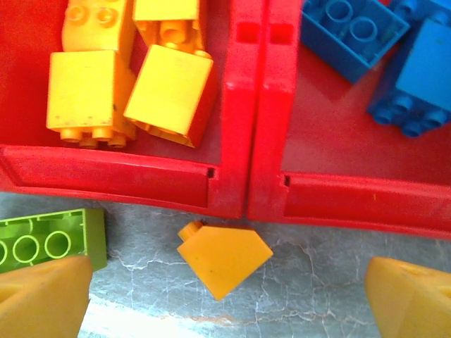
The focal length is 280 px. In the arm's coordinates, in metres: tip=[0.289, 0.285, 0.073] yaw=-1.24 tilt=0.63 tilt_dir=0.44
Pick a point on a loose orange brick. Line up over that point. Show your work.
Loose orange brick: pixel (224, 257)
Spot straight below the gripper: (234, 258)
Gap right in the picture ~ -0.004 m
Gap up in the picture ~ 0.001 m
Picture right, in the arm's axes = (cos(yaw), sin(yaw)) = (cos(-1.24), sin(-1.24)) = (0.325, -0.946)
Picture up, in the arm's axes = (-sin(yaw), cos(yaw)) = (0.946, 0.325)
Move = gap right * picture right + gap up * picture up = -0.004 * (0.325, -0.946) + 0.001 * (0.946, 0.325) = (0.000, 0.004) m
Goal = tip + move = (0.289, 0.285) + (0.000, 0.004) = (0.289, 0.289) m
Length of the move = sqrt(0.000**2 + 0.004**2) = 0.004 m
Lined up already (within 0.02 m)? 0.004 < 0.02, so yes
